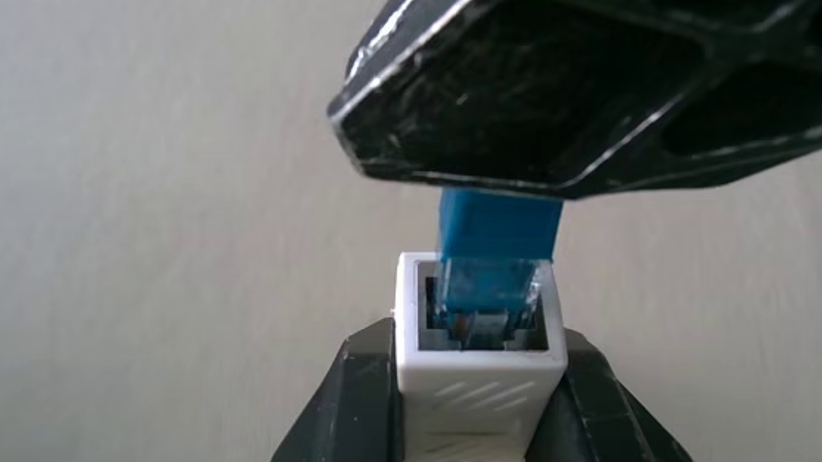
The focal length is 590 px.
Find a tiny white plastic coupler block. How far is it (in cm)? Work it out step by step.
Pixel: (472, 402)
Endpoints: (397, 360), (565, 360)
Size in pixels = 565 - 397 = 168 px
Physical size ≈ 2.1 cm
Distance = focal length × physical size / size in pixels = 590 × 2.1 / 168 = 7.4 cm
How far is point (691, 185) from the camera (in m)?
0.061
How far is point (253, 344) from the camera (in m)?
0.106
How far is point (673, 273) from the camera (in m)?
0.127
